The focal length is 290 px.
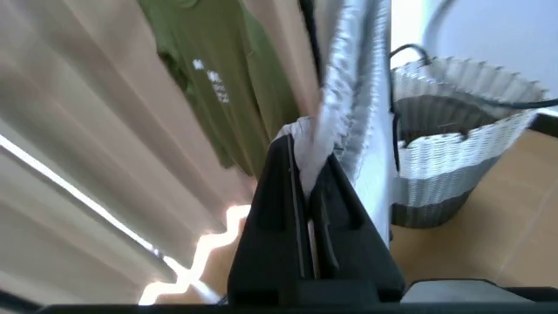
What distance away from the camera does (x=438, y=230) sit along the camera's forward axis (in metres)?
0.965

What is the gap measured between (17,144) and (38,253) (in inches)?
11.63

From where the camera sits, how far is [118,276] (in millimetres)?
860

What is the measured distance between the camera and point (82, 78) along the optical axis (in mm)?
578

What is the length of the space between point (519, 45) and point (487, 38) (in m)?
0.100

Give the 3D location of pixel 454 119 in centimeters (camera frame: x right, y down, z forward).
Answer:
(55.1, -11.9, 87.7)

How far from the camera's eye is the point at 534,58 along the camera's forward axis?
98.7 centimetres

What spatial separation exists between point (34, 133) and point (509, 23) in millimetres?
1434

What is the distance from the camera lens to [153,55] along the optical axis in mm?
650

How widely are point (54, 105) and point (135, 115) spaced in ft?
0.520

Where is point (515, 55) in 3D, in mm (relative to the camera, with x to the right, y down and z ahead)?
(867, -372, 1024)

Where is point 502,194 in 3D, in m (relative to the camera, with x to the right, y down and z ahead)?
(0.785, 0.128, 0.981)

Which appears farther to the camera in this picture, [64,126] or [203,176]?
[203,176]

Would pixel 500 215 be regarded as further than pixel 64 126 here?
Yes

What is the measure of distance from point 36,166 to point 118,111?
0.199 metres

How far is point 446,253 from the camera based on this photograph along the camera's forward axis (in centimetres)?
91.4

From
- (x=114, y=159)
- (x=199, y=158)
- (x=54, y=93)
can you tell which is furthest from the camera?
(x=199, y=158)

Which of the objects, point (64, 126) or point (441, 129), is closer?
point (64, 126)

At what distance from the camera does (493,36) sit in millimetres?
1039

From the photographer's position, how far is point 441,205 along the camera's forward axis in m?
0.790

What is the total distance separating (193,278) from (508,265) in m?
1.034

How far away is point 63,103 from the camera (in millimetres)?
576

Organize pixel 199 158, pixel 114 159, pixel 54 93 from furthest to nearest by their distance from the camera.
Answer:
1. pixel 199 158
2. pixel 114 159
3. pixel 54 93
